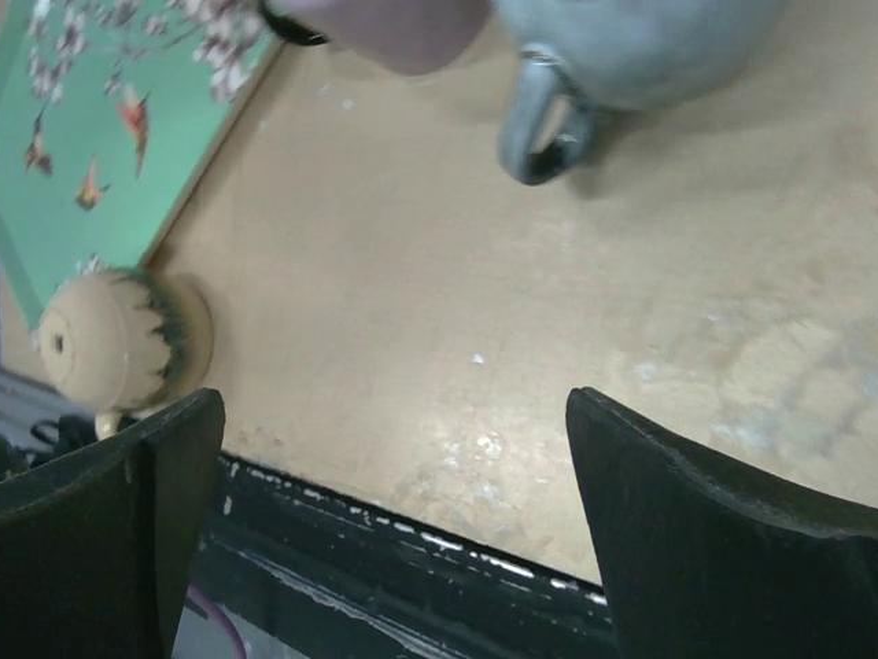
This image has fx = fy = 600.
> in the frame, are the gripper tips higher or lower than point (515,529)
Higher
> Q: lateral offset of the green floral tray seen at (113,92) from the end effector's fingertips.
22.7 cm to the left
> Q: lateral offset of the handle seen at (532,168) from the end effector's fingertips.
5.3 cm to the right
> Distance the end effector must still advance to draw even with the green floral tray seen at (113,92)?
~36.4 cm
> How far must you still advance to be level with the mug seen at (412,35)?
~19.7 cm
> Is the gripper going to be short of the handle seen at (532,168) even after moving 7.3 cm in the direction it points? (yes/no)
Yes
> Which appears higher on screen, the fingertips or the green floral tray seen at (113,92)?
The green floral tray seen at (113,92)
